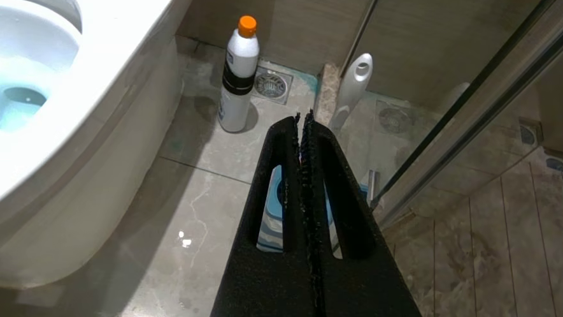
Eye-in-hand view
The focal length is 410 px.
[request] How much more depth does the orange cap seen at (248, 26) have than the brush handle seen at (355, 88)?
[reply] ~24.3cm
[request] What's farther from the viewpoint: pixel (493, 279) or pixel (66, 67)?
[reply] pixel (493, 279)
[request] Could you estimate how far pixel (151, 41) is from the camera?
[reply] ~48.0cm
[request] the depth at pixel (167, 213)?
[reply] ~77.8cm
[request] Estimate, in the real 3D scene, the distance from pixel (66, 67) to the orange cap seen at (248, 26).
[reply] ~30.9cm
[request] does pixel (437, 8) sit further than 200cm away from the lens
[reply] no
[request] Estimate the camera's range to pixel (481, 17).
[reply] ~83.4cm
